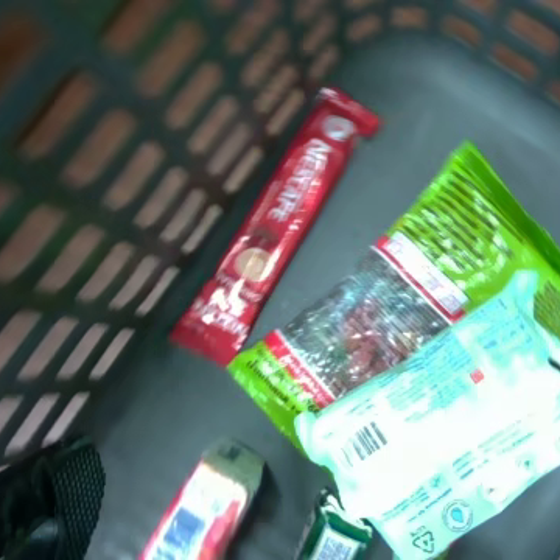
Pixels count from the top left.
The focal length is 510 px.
Q1. Which direction, right or left, should a viewer glance to move from the green plastic packet located at <465, 238> over to the red packet located at <213, 327> in this picture?
A1. left

Q2. If I want to set a napkin beside the red packet located at <213, 327> on the side facing the pale mint wipes packet located at <441, 437>, which side of the red packet located at <213, 327> is that in the image, left or right?
A2. right

Q3. Going by the picture, should the pale mint wipes packet located at <441, 437> be shifted left or right to make it less off-centre?
A3. left

Q4. With pixel rows counted downward from the top edge, which has the smaller row number, the pale mint wipes packet located at <441, 437> or the green plastic packet located at <465, 238>?
A4. the green plastic packet

